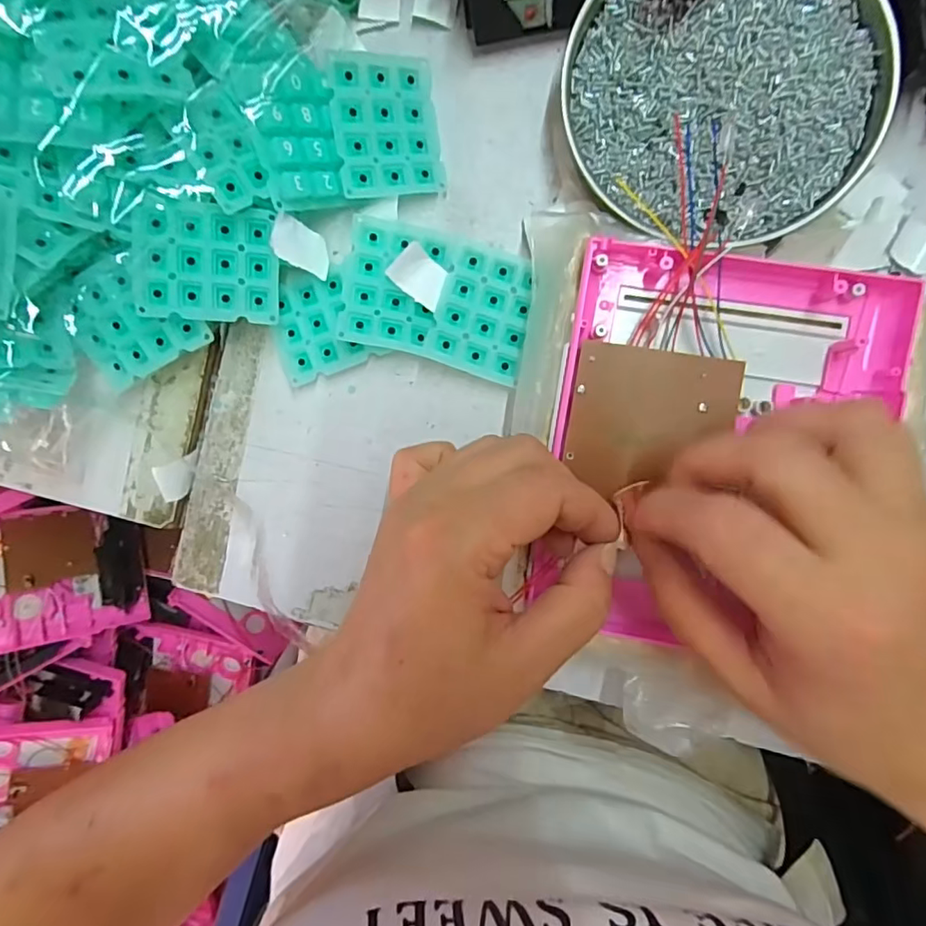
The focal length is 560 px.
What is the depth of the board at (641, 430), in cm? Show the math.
Opposite edges: (568, 416), (737, 415)
Actual span: about 7.2 cm
Span in the image = sqrt((737 - 568)^2 + (416 - 415)^2) = 169 px
Distance = focal length * actual span / span in the image = 560 * 7.2 / 169 = 23.9 cm
